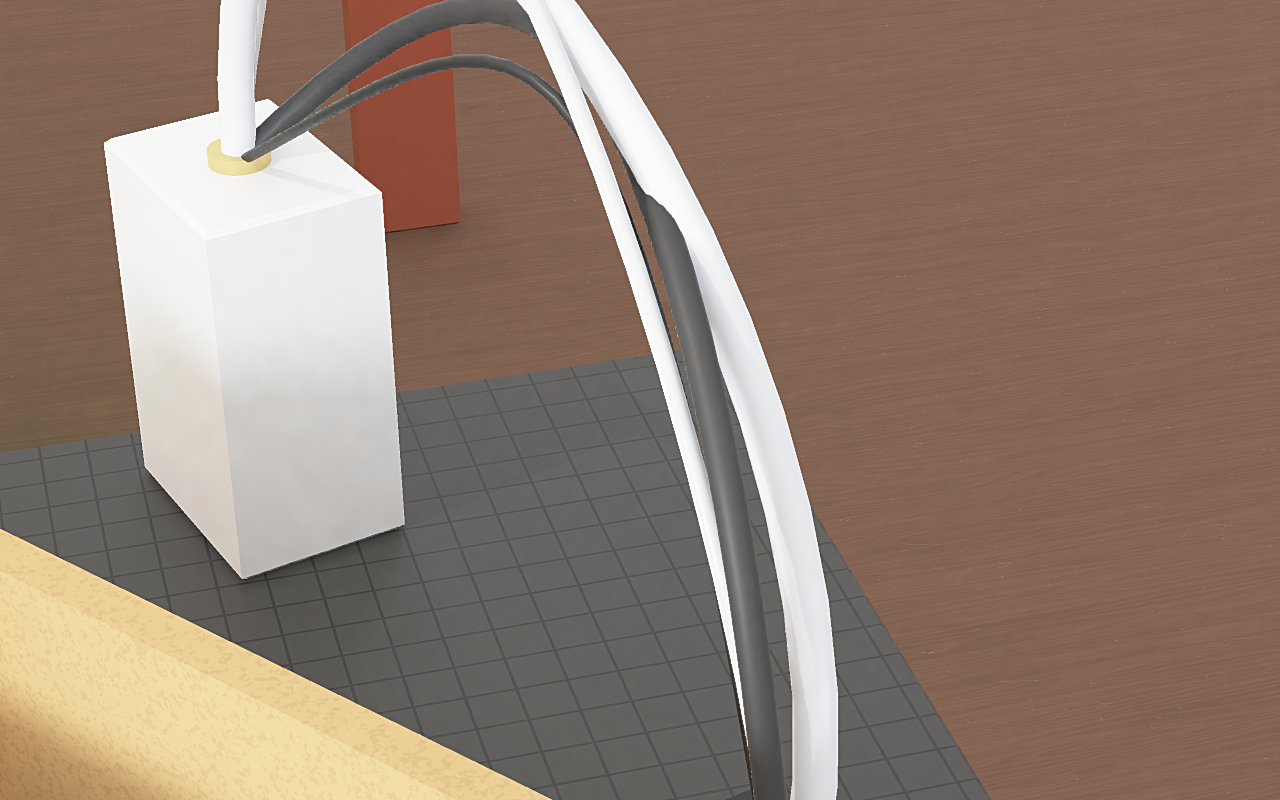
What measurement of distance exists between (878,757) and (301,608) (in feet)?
0.66

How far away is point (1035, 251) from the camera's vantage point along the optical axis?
2837 millimetres

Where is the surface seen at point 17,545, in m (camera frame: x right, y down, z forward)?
(-0.162, 0.038, 0.708)

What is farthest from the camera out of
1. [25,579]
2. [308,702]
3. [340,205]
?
[340,205]

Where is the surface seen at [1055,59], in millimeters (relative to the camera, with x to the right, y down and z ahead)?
(499, -409, 3259)

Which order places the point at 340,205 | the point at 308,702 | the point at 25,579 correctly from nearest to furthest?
the point at 308,702, the point at 25,579, the point at 340,205

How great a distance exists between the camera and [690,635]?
0.87 metres

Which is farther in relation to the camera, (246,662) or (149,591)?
(149,591)

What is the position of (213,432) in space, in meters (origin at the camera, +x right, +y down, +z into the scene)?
(-0.139, 0.011, 0.883)

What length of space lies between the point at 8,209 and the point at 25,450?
204.4cm

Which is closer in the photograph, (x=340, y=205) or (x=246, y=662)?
(x=246, y=662)

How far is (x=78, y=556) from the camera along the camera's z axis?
91.7cm

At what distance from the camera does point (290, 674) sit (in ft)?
2.16

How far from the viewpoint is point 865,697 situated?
84.4cm

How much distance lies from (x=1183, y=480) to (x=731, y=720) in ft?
5.53

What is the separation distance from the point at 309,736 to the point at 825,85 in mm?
2617

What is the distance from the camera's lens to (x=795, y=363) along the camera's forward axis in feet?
8.67

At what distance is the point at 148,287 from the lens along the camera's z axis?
899 millimetres

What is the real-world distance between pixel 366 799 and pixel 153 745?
0.252 ft

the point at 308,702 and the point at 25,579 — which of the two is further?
the point at 25,579

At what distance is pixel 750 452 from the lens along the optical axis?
2.188ft

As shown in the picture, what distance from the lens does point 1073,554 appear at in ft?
7.72

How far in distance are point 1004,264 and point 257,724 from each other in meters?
2.22
